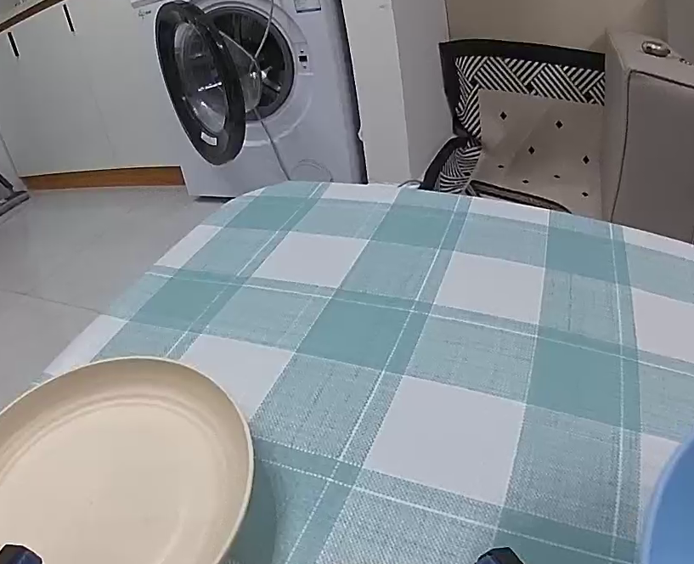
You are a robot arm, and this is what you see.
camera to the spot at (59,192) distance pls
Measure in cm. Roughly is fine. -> 216 centimeters
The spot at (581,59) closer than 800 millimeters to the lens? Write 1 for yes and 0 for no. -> 0
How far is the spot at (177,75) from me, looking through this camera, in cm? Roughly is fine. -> 140 centimeters
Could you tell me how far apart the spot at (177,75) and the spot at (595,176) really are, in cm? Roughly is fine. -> 137 centimeters
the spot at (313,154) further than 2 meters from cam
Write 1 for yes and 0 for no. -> 0
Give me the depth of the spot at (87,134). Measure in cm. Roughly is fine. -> 190 centimeters
